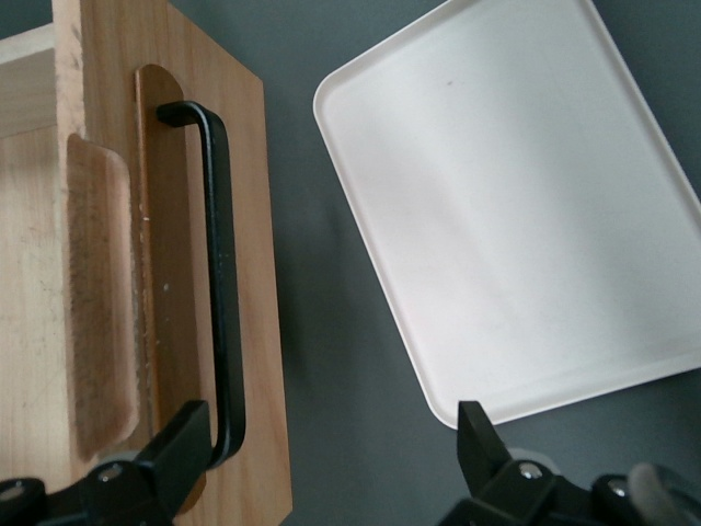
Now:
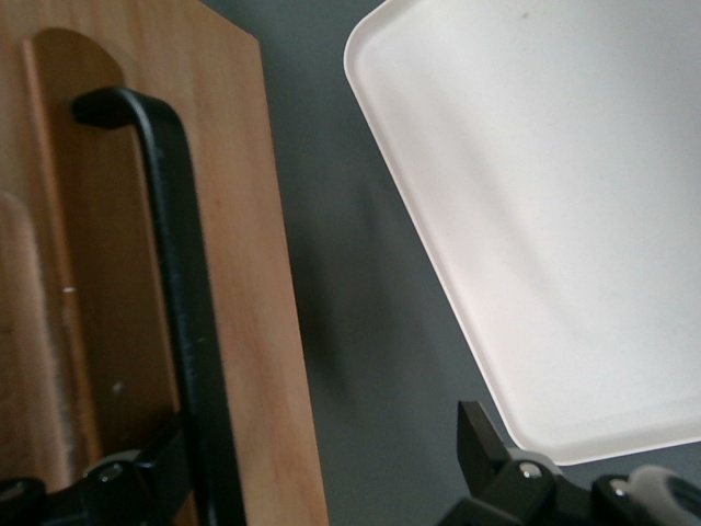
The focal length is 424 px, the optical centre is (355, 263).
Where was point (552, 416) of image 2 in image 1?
[463, 392]
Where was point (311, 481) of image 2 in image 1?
[267, 401]
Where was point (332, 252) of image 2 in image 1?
[294, 257]
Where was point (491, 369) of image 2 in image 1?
[417, 354]
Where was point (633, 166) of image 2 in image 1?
[522, 197]
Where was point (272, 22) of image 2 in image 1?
[257, 70]
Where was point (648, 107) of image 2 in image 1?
[532, 156]
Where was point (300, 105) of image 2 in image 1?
[275, 137]
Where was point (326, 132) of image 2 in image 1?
[295, 159]
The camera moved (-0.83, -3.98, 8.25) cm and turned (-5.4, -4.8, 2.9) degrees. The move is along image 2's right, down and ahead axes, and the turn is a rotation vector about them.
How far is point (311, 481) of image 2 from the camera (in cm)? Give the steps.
Match in image 1: (267, 401)
Lens distortion: small
Corrected for the turn = (267, 401) rotated by (5.4, 4.8, -2.9) degrees = (311, 360)
Shift in y = 360 − 481 = -121 px
Pixels from centre = 360 − 263 = 97 px
Depth = (focal length × move down − pixels from centre × move ahead) ÷ shift = (424 × (-3.98) − 97 × 8.25) ÷ (-121) = (-1687.52 − 800.25) ÷ (-121) = -2487.77 ÷ (-121) = 20.6 cm
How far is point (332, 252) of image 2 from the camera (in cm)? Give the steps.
Match in image 1: (294, 257)
Lens distortion: small
Corrected for the turn = (294, 257) rotated by (5.4, 4.8, -2.9) degrees = (328, 219)
Shift in y = 219 − 252 = -33 px
Pixels from centre = 219 − 263 = -44 px
Depth = (focal length × move down − pixels from centre × move ahead) ÷ shift = (424 × (-3.98) − (-44) × 8.25) ÷ (-33) = (-1687.52 − (-363)) ÷ (-33) = -1324.52 ÷ (-33) = 40.1 cm
